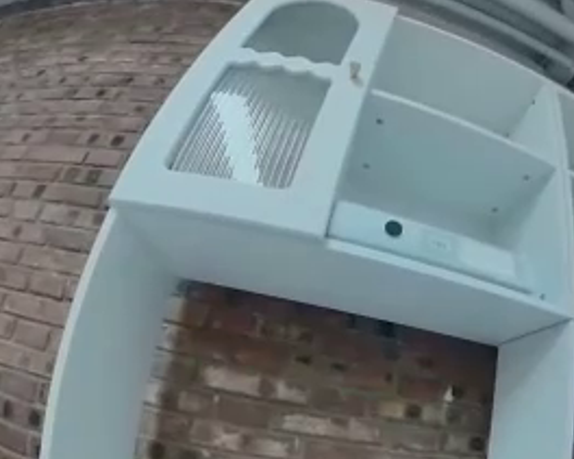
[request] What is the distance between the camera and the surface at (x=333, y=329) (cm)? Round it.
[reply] approx. 70 centimetres
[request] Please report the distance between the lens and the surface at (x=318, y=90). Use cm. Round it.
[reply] approx. 59 centimetres
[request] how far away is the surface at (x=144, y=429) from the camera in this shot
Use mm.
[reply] approx. 624 millimetres
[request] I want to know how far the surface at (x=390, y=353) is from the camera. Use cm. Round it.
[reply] approx. 67 centimetres
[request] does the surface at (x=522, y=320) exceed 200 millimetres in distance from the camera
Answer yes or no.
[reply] yes
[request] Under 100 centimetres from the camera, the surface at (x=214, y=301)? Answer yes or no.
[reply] yes
